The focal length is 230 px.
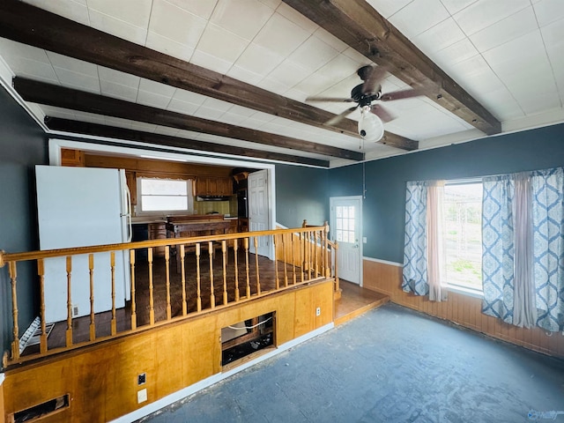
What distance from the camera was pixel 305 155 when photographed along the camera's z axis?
202 inches

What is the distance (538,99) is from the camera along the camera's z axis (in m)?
2.45

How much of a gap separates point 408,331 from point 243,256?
3385 millimetres

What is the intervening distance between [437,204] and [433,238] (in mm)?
555

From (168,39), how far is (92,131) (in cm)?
228

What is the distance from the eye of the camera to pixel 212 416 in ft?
6.71

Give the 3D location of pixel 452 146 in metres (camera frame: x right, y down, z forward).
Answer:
(2.70, -1.02, 3.62)

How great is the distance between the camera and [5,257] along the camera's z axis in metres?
1.57

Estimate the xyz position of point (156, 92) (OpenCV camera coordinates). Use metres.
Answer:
(-1.22, -1.15, 2.23)

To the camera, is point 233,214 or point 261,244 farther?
point 233,214

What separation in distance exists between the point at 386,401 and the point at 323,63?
120 inches

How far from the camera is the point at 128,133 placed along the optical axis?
10.6ft

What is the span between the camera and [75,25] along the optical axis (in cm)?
137

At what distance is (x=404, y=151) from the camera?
165 inches

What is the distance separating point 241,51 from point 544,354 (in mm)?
4735

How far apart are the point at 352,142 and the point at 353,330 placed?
307cm

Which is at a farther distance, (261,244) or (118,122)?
(261,244)

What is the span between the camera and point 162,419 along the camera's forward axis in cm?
202

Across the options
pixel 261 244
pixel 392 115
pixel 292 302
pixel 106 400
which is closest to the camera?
pixel 106 400

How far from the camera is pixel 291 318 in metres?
3.06

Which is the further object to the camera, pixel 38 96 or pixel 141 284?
pixel 141 284

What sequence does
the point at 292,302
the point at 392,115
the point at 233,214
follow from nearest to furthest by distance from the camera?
the point at 392,115 < the point at 292,302 < the point at 233,214

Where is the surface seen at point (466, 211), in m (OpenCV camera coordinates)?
(2.91, -0.01, 3.61)
